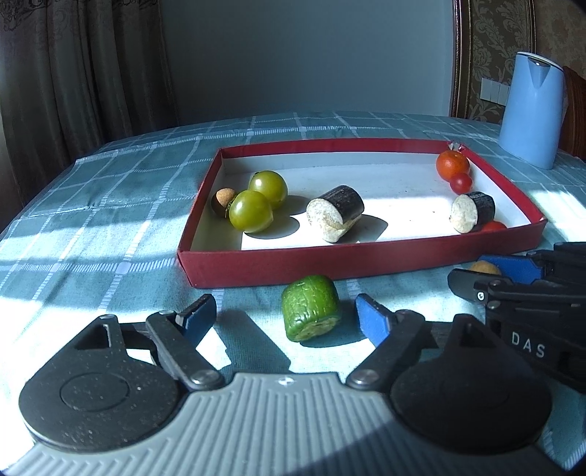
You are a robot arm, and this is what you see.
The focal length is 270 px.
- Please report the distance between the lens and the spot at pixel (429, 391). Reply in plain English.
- Somewhere near 5.0 cm.
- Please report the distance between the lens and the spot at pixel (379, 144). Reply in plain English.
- Somewhere near 30.7 cm.
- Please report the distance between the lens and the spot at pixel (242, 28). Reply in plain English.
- Somewhere near 88.4 cm.
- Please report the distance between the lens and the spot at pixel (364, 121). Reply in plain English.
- Somewhere near 50.1 cm.
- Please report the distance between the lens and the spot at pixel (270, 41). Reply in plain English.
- Somewhere near 90.5 cm.
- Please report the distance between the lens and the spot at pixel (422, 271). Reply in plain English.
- Somewhere near 17.9 cm.
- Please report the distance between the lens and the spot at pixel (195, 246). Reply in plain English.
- Maybe 18.9 cm.
